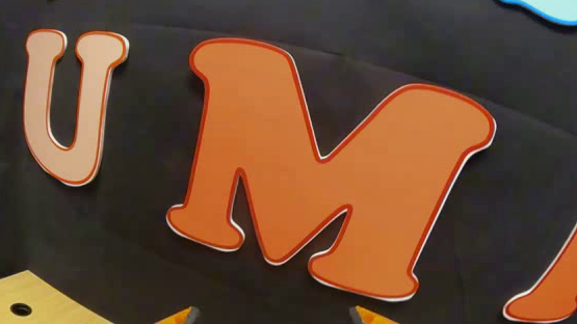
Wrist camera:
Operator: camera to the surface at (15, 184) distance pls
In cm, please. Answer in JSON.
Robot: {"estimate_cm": 54.9}
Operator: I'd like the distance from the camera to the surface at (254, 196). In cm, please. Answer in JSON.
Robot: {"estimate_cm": 38.1}
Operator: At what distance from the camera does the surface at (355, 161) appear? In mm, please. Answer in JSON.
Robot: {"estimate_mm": 343}
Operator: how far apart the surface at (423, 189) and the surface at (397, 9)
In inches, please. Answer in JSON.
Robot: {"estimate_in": 8.7}
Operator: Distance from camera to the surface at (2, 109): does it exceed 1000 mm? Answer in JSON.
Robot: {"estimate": false}
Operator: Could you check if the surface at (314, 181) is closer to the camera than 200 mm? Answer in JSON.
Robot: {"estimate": false}
